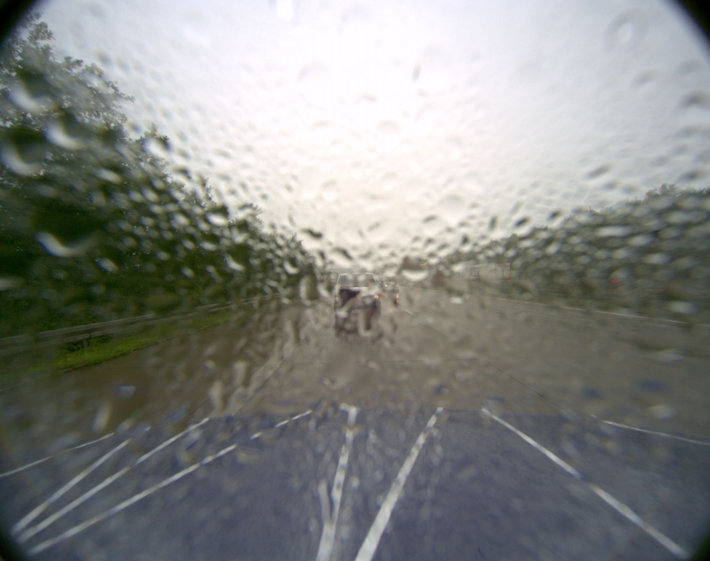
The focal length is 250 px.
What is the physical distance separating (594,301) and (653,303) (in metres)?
2.99

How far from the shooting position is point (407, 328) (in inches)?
324

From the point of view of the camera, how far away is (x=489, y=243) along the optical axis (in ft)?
251

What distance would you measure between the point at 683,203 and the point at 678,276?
922 centimetres

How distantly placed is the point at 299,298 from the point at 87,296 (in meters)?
15.2

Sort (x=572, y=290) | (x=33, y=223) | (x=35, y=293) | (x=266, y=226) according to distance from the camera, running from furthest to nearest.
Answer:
(x=266, y=226) → (x=572, y=290) → (x=33, y=223) → (x=35, y=293)

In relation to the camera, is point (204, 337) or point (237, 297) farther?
point (237, 297)

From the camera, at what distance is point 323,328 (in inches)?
349

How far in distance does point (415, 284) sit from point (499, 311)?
110 feet

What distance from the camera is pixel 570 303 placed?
12.6m

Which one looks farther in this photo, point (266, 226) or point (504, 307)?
point (266, 226)

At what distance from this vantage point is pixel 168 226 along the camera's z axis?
1280 cm

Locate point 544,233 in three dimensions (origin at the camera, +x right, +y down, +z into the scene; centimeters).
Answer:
(4011, -1065, 5320)

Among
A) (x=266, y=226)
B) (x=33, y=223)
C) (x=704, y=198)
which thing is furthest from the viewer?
(x=704, y=198)

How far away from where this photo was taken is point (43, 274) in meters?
7.81

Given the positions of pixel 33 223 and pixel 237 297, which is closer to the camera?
pixel 33 223

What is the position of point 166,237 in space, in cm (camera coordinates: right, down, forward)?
(-971, -234, 1277)

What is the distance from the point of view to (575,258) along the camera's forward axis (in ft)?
136

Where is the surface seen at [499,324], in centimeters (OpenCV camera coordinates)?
(492, 142, 856)

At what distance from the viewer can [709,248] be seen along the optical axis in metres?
26.3

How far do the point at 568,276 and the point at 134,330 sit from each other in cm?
5499

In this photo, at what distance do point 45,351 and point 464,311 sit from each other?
12989 millimetres

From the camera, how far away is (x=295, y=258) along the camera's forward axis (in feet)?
128
